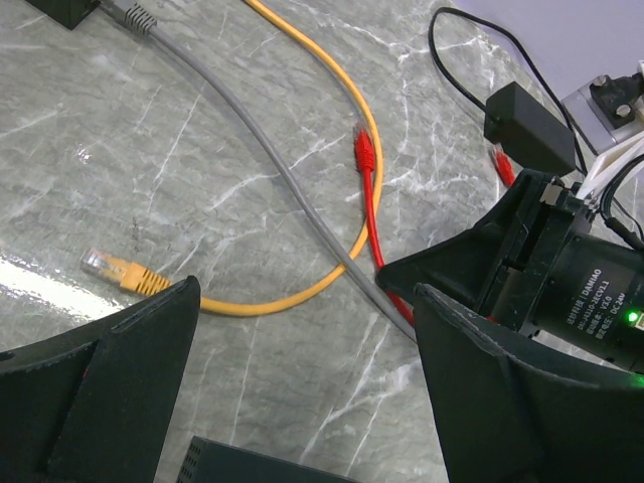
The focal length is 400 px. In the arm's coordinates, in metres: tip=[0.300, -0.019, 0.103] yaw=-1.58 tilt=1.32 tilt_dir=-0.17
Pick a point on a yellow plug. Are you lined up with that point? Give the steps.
Yellow plug: at (133, 277)
Spot straight below the gripper: (226, 327)
Error right in the picture ~ -0.053 m
Error up in the picture ~ 0.019 m
Picture right, in the arm's axes = (cos(yaw), sin(yaw)) = (cos(-1.58), sin(-1.58)) = (-0.009, -1.000)
Picture up, in the arm's axes = (-sin(yaw), cos(yaw)) = (1.000, -0.009)
Move = error right * picture right + error up * picture up = -0.053 * (-0.009, -1.000) + 0.019 * (1.000, -0.009) = (0.019, 0.053) m
Target = tip + move = (0.300, -0.019) + (0.019, 0.053) = (0.319, 0.034) m
Length of the move = sqrt(0.019**2 + 0.053**2) = 0.056 m
Lined up (within 0.02 m)? 0.056 >= 0.02, so no
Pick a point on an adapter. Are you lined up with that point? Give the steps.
Adapter: at (519, 125)
Spot straight below the gripper: (226, 327)
Error right in the picture ~ 0.263 m
Error up in the picture ~ 0.221 m
Picture right, in the arm's axes = (cos(yaw), sin(yaw)) = (cos(-1.58), sin(-1.58)) = (-0.009, -1.000)
Picture up, in the arm's axes = (-sin(yaw), cos(yaw)) = (1.000, -0.009)
Move = error right * picture right + error up * picture up = 0.263 * (-0.009, -1.000) + 0.221 * (1.000, -0.009) = (0.219, -0.265) m
Target = tip + move = (0.300, -0.019) + (0.219, -0.265) = (0.519, -0.284) m
Length of the move = sqrt(0.219**2 + (-0.265)**2) = 0.344 m
Lined up (within 0.02 m)? 0.344 >= 0.02, so no
